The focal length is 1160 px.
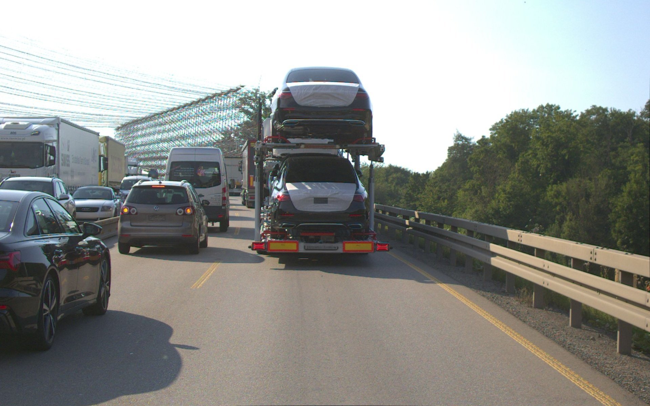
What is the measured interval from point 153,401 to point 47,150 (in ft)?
123

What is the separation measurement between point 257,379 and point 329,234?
13379 millimetres

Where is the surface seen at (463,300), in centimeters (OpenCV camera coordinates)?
(186, 134, 1534)

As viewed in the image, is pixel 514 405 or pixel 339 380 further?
pixel 339 380

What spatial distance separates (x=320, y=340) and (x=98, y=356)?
231 cm

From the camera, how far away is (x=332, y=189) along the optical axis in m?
20.7

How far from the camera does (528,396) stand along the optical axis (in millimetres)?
8548

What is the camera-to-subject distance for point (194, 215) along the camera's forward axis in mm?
24321

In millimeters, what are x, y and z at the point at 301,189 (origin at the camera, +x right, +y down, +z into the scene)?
(-381, -156, 20818)

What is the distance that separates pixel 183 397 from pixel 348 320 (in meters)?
4.97

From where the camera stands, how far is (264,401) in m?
8.17

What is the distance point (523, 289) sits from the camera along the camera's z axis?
17006 millimetres

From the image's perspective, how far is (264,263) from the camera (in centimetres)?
2161

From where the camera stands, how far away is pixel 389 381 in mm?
9006

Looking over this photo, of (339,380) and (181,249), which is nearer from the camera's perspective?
(339,380)

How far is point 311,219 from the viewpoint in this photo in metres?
20.8

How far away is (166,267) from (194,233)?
375 cm

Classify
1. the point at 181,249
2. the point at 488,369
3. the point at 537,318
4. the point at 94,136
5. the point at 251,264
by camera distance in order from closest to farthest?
the point at 488,369, the point at 537,318, the point at 251,264, the point at 181,249, the point at 94,136

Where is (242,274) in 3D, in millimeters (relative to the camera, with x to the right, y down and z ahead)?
(-1345, 1258, 19352)

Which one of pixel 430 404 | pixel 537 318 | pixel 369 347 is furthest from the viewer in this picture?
pixel 537 318

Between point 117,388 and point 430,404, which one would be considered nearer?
point 430,404

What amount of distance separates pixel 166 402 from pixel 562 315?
24.8 ft

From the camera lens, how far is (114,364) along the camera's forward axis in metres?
9.81
